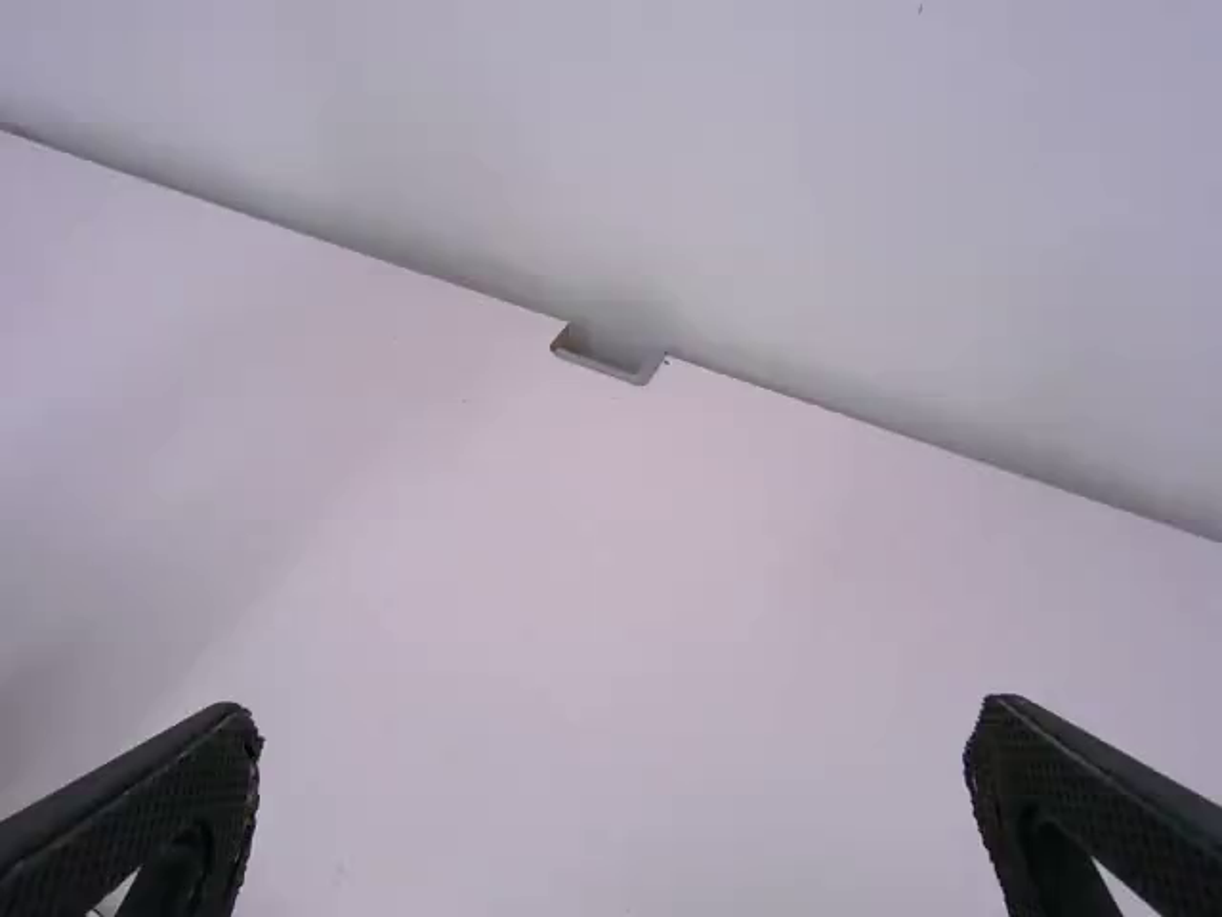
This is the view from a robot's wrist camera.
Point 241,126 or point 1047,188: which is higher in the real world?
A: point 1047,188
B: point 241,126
A
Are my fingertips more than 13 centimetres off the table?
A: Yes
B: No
A
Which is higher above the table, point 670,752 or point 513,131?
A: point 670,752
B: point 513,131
B
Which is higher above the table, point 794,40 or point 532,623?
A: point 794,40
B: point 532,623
A
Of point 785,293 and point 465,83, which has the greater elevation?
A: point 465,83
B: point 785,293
A
